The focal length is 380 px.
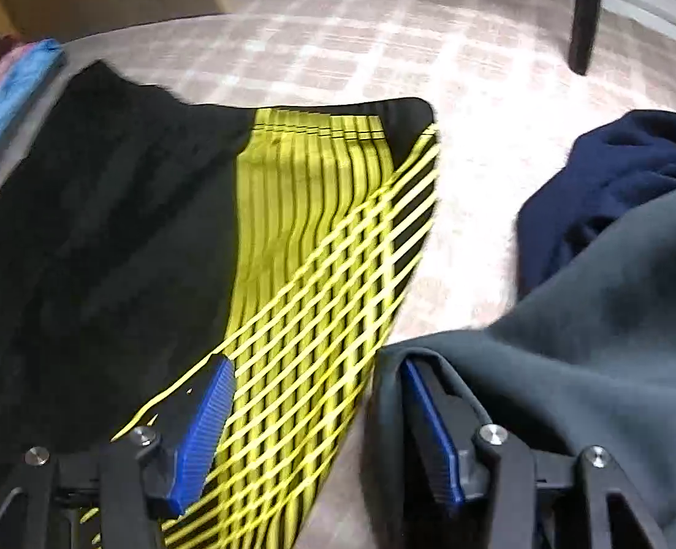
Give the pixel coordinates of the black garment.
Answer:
(102, 222)

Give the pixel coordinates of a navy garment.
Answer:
(651, 162)

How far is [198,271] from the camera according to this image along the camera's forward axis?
0.170m

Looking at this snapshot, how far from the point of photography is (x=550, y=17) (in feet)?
0.652

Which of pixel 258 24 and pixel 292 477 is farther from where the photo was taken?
pixel 258 24

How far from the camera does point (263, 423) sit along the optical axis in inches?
5.41

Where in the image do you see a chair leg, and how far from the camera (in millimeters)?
(584, 9), 133 millimeters

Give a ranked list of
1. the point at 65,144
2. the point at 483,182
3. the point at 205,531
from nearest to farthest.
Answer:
the point at 205,531 < the point at 483,182 < the point at 65,144

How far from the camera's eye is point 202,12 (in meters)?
0.282

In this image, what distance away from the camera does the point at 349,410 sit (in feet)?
0.449

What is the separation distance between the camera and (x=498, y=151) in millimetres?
170

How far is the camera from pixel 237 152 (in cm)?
18.9

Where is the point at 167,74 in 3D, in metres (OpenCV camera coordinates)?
(-0.137, -0.163, 0.255)

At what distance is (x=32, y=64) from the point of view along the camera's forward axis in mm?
297

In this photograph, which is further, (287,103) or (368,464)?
(287,103)

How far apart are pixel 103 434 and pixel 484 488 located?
0.172m

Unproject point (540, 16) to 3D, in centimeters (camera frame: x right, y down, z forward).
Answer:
(15.2, -18.6, 20.0)

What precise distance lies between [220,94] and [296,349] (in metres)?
0.180

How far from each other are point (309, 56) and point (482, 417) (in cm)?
23.4

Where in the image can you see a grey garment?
(651, 345)

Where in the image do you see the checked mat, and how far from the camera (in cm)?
(375, 38), 21.8 cm

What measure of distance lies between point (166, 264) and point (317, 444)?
0.366ft
